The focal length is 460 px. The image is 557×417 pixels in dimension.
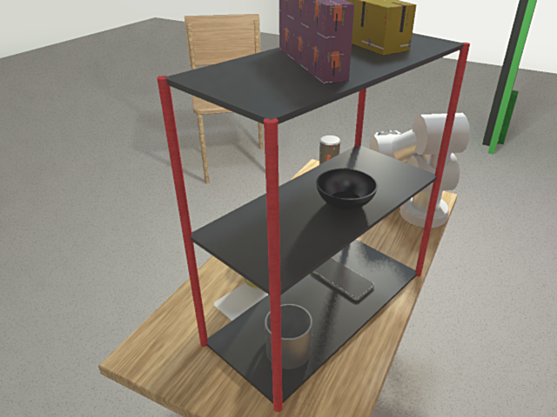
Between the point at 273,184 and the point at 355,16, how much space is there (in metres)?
0.38

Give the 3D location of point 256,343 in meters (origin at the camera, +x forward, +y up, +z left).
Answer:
(0.926, -0.272, 0.044)

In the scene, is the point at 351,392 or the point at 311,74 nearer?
the point at 311,74

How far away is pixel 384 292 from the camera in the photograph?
1038 millimetres

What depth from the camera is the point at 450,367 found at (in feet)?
5.33

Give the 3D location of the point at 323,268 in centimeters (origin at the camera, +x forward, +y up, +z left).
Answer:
(109.9, -14.3, -10.8)

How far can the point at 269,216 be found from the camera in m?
0.58

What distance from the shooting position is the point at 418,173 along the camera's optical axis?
0.95 meters

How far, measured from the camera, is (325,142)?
1.43m

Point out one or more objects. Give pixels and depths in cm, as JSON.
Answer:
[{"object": "box", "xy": [383, 25], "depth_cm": 70.7}, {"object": "phone", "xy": [344, 279], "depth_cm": 106.5}, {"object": "mug", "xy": [291, 328], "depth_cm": 93.6}]

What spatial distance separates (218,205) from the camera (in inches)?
99.78

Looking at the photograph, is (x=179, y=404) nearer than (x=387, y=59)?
No

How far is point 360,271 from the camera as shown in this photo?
3.604 feet

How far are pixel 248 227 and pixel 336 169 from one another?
0.697 ft

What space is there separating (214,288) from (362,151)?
46.4 centimetres

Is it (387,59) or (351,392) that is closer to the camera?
(387,59)

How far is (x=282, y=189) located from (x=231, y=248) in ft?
0.66

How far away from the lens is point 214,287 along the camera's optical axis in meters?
1.07
